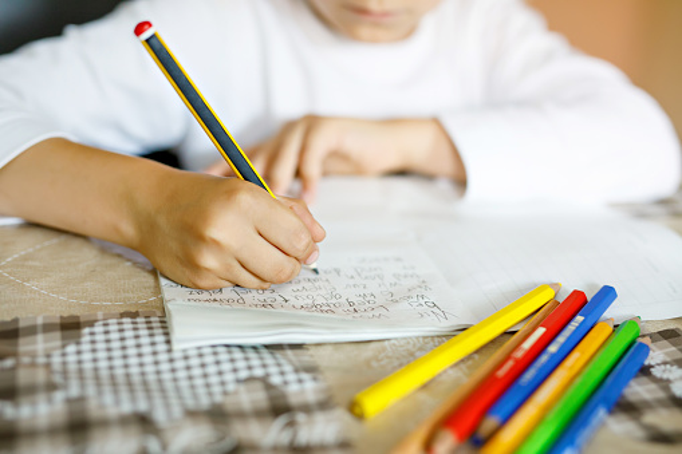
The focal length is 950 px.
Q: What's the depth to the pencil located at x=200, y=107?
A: It's 19.8 inches away.
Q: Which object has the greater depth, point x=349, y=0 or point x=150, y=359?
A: Point x=349, y=0.
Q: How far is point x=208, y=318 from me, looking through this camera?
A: Looks like 18.9 inches.
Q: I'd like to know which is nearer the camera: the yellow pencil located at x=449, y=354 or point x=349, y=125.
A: That's the yellow pencil located at x=449, y=354.
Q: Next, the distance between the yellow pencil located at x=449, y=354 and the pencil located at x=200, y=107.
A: They're about 7.2 inches apart.
